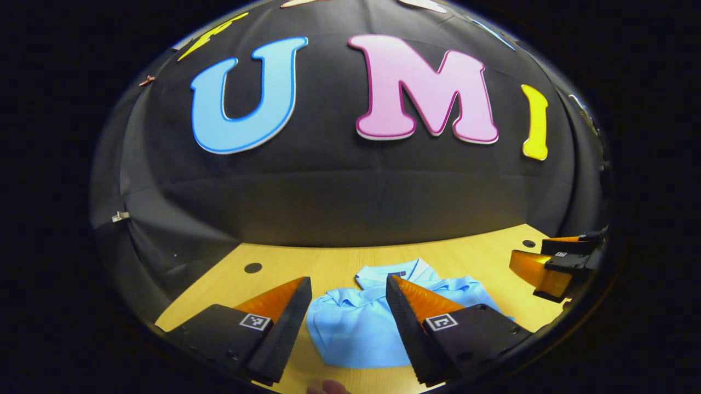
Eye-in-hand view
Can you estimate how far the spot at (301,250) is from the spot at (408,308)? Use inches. roughly 17.3in
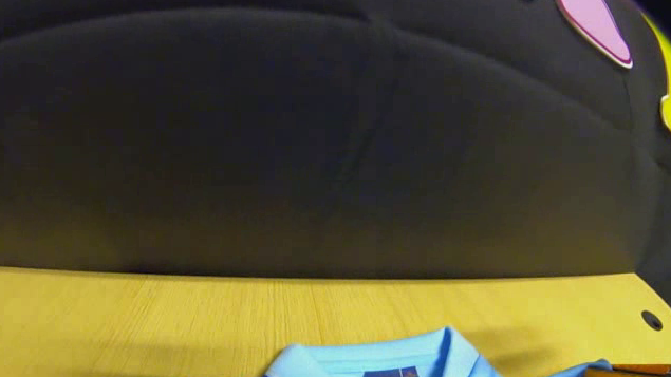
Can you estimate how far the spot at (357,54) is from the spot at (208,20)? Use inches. roughly 3.5in
